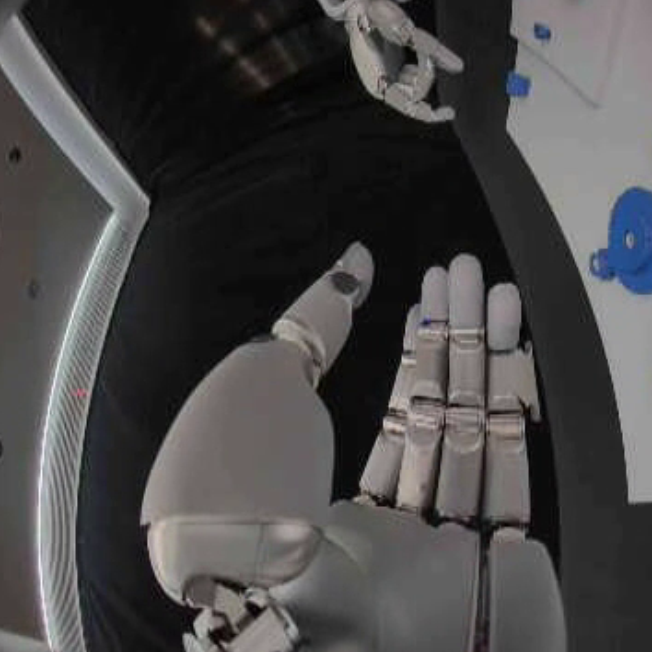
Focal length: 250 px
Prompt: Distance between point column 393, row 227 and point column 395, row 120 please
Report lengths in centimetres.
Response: about 55 cm

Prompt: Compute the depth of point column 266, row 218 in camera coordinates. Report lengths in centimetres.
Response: about 100 cm

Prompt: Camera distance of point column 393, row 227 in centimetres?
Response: about 76 cm

